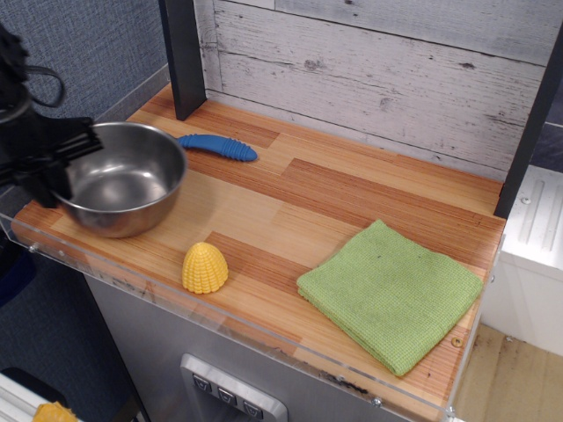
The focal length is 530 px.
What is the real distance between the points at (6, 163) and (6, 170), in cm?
2.1
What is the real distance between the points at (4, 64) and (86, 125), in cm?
7.7
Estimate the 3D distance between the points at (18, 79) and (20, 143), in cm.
5.1
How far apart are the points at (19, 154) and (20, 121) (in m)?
0.030
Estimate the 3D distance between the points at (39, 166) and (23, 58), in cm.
8.8
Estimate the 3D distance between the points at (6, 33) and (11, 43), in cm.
0.8
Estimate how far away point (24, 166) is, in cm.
41.5
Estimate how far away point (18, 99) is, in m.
0.363
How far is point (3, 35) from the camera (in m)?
0.336
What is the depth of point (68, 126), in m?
0.413
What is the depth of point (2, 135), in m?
0.374
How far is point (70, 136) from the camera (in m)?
0.408
